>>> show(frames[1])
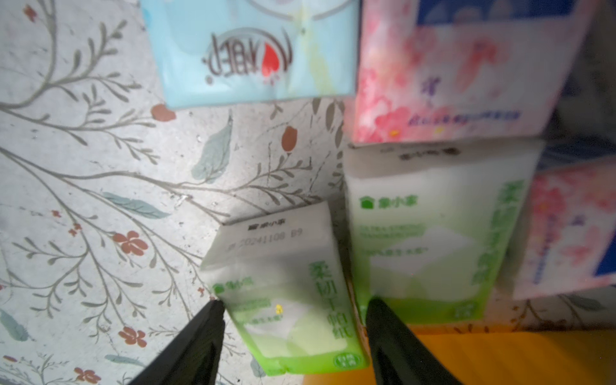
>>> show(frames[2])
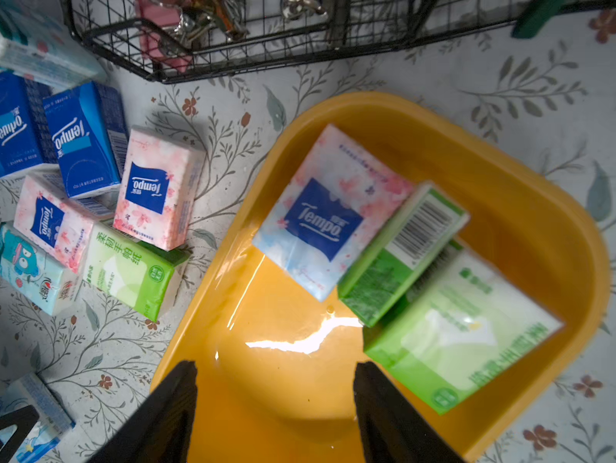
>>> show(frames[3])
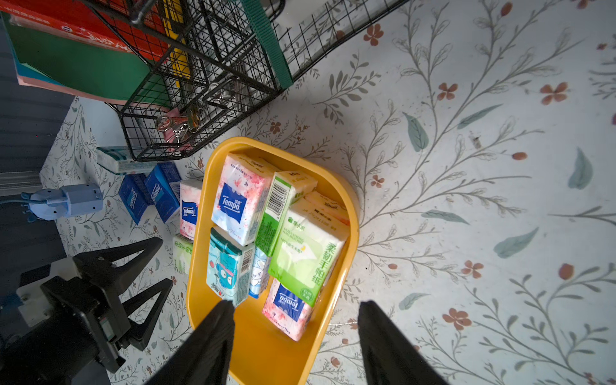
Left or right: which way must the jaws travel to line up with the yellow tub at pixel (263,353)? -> Left, no doubt.
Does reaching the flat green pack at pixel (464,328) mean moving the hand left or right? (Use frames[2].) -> Confirmed: right.
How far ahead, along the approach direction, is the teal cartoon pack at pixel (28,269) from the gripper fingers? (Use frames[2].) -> About 5.0 in along the axis.
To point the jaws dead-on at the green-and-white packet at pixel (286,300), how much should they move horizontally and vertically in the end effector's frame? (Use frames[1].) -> Needs 0.2 in left and 0.5 in up to point at the green-and-white packet at pixel (286,300).
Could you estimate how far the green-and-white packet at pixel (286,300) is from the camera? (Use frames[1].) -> It's 3.4 in away.
